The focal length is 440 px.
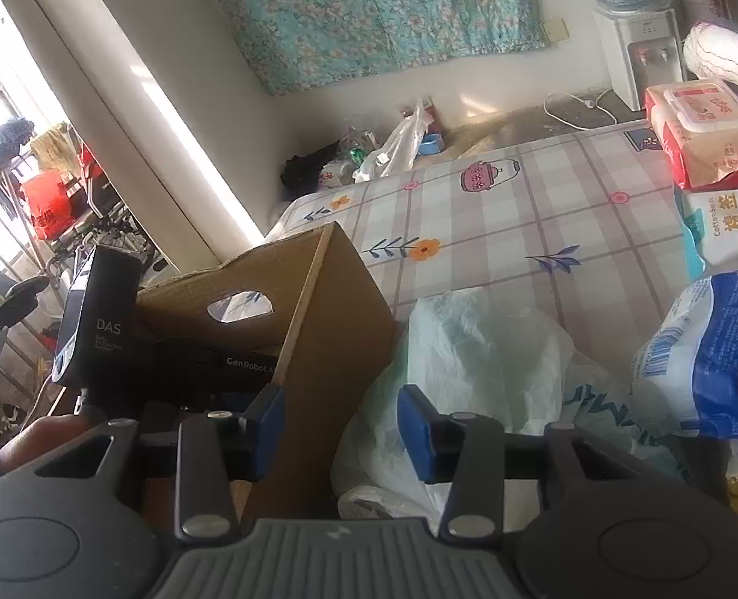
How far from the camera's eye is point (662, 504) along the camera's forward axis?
0.187 ft

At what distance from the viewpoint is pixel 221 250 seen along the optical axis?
1822 millimetres

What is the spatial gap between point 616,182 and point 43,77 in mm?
1724

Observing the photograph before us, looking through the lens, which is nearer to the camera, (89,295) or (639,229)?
(89,295)

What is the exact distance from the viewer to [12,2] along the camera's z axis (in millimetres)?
965

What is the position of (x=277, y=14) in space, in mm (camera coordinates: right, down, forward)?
(-361, -1177, 1569)

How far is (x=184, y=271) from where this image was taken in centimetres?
173.4

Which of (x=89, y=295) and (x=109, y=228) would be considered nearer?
(x=89, y=295)

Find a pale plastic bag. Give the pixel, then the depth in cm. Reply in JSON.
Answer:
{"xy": [471, 356], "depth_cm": 20.8}

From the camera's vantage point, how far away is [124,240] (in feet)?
5.891

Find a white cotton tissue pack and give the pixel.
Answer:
(736,223)

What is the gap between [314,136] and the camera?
78.02 inches

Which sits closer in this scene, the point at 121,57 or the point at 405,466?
the point at 405,466

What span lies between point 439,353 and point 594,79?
1.826 metres

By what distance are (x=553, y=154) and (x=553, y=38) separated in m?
1.366

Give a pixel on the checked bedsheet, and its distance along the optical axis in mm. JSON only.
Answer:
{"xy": [513, 211], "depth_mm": 462}

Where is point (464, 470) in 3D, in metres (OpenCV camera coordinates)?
(0.017, 0.029, 0.072)

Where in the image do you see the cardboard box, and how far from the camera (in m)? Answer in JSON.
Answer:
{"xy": [332, 314], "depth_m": 0.312}

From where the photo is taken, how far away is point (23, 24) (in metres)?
1.030

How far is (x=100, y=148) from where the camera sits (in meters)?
1.391

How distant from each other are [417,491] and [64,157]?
287.1 centimetres

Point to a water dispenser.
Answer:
[640,55]
